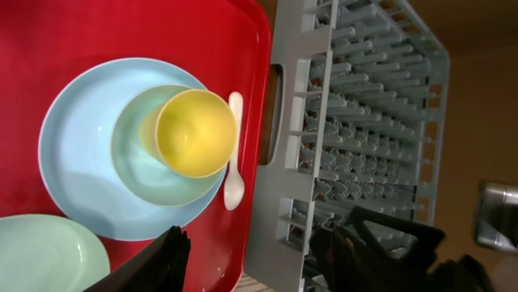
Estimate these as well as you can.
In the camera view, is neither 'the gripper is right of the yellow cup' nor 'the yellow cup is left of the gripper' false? yes
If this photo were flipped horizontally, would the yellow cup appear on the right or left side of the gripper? right
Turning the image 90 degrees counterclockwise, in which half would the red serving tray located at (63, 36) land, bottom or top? bottom
